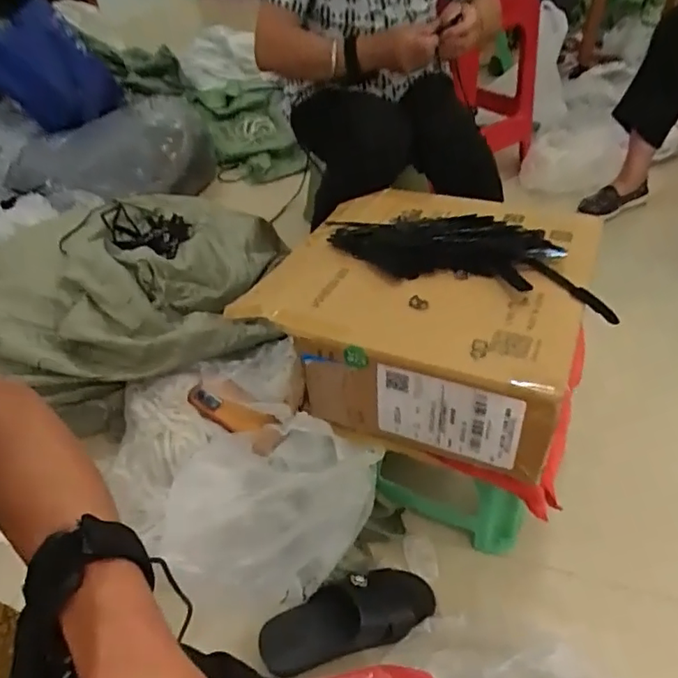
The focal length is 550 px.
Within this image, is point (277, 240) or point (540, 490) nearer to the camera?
point (540, 490)

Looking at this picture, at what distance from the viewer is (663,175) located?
5.039 feet

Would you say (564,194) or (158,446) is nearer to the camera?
(158,446)

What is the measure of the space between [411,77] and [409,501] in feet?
2.60

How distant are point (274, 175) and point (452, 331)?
1295mm

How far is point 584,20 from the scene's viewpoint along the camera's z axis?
2.10 m

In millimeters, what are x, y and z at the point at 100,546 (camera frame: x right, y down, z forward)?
(-103, 90, 236)

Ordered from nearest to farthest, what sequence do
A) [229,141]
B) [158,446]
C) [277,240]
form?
1. [158,446]
2. [277,240]
3. [229,141]

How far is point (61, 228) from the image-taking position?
121.6 centimetres

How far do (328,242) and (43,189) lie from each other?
999 millimetres

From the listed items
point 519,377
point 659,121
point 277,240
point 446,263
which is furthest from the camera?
point 659,121

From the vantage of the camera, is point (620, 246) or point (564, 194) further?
point (564, 194)

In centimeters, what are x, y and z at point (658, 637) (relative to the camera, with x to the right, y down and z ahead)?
(40.7, 37.9, 69.4)

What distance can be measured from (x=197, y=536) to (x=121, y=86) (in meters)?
1.76

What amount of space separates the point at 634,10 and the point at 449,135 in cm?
151.5

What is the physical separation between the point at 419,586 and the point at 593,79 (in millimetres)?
1662

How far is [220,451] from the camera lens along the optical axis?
0.76 metres

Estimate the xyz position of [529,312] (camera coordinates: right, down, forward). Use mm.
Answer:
(207, -28, 591)

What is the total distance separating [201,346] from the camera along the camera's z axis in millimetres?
886

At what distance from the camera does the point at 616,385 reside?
104.4 centimetres

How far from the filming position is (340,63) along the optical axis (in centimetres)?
96.3

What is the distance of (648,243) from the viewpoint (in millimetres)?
1283

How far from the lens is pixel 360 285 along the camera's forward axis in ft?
2.14
